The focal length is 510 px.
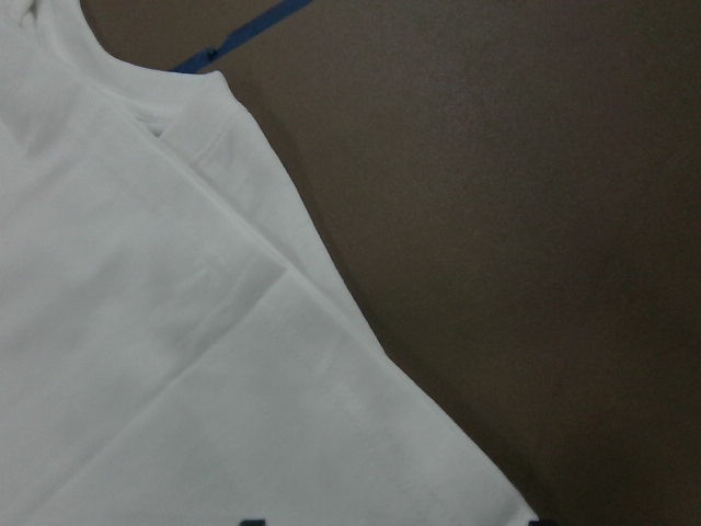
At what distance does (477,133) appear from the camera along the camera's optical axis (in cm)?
19.5

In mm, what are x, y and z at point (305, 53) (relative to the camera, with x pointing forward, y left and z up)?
(230, 21, 94)

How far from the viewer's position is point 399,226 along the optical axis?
19.2 cm

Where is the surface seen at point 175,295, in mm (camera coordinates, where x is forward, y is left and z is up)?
(203, 71, -14)

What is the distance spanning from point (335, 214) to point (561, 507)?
12.5 cm

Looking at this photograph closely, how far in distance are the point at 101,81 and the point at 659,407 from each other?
0.277m

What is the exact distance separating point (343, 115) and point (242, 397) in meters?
0.120

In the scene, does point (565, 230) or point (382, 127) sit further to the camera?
point (382, 127)

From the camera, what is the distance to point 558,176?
0.181 meters

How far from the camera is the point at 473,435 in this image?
0.163 meters

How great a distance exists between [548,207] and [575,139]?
2.8cm

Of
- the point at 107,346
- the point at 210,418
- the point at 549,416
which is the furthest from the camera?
the point at 107,346

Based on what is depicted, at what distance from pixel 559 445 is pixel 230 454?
10.9 centimetres

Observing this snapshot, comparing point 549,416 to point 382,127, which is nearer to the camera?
point 549,416

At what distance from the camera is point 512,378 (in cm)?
16.5

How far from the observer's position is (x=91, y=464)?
0.189 metres

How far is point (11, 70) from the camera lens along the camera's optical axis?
27.4 cm

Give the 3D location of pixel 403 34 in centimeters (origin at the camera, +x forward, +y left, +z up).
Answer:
(21.8, -2.2, 9.8)

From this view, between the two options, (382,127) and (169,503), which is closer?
(169,503)

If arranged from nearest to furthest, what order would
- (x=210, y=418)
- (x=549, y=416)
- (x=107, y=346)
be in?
1. (x=549, y=416)
2. (x=210, y=418)
3. (x=107, y=346)

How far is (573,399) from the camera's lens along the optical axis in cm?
15.8

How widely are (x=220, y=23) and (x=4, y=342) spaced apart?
7.00 inches

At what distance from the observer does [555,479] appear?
15.3cm
